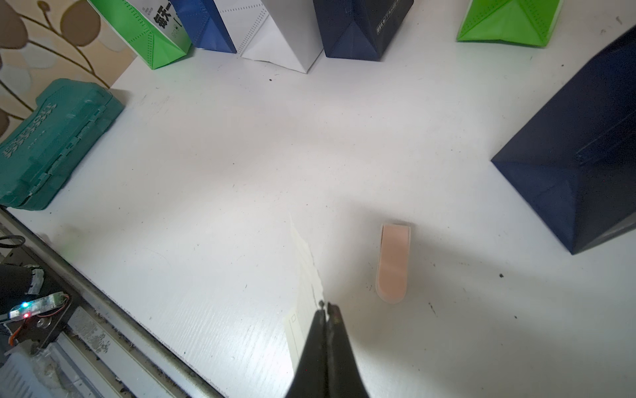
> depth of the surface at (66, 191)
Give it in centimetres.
Maybe 41.2 cm.
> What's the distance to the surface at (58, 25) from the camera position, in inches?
It's 19.0 in away.
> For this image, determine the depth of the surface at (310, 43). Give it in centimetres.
I'd estimate 36.3 cm.
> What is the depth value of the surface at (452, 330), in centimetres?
It's roughly 18.9 cm from the lens.
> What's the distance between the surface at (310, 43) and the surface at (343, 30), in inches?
Estimated: 2.7 in.
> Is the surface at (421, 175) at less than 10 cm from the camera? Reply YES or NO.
NO
